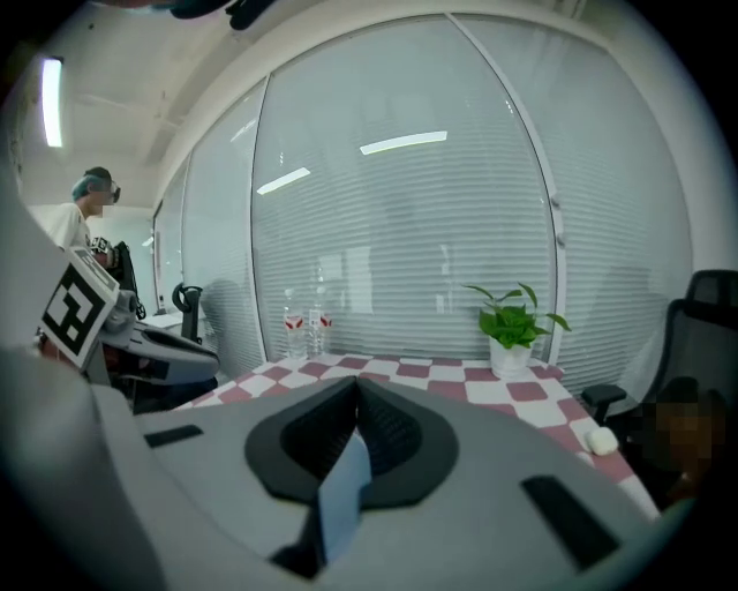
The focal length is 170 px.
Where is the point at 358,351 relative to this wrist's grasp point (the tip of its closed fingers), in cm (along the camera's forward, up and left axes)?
(46.8, -14.2, 0.8)

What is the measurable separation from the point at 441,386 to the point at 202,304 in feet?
4.792

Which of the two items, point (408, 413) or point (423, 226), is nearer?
point (408, 413)

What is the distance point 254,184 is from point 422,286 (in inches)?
32.95

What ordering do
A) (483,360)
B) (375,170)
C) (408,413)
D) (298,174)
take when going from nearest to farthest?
1. (408,413)
2. (483,360)
3. (375,170)
4. (298,174)

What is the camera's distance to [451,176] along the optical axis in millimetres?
398

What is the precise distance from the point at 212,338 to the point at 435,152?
1.575 meters

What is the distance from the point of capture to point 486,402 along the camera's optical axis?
0.851ft

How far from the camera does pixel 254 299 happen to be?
2.292 feet

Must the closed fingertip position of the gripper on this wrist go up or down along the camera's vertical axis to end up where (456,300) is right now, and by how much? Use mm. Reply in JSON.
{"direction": "up", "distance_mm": 35}

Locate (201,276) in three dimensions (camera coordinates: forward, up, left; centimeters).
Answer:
(93.2, 12.1, 109.8)

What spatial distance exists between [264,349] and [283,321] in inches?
7.53

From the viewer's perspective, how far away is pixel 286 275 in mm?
644

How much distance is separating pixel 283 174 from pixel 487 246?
765mm

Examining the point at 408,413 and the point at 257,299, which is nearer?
the point at 408,413

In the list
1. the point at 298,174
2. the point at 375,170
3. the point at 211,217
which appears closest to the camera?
the point at 375,170

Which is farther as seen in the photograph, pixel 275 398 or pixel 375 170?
pixel 375 170

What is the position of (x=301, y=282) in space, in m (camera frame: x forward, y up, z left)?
(0.623, 0.044, 0.225)

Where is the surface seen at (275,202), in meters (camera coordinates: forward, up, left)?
(0.615, 0.372, 0.354)

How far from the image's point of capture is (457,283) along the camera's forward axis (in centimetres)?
44.5

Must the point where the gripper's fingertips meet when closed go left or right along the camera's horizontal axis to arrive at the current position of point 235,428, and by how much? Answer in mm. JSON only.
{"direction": "left", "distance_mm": 39}

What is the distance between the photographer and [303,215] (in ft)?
1.895

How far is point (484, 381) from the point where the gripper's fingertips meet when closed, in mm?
383

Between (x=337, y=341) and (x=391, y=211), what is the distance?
458mm

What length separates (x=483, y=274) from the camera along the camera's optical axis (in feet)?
1.365

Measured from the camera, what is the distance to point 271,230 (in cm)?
63.9

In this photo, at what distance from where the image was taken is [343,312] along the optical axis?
0.578 metres
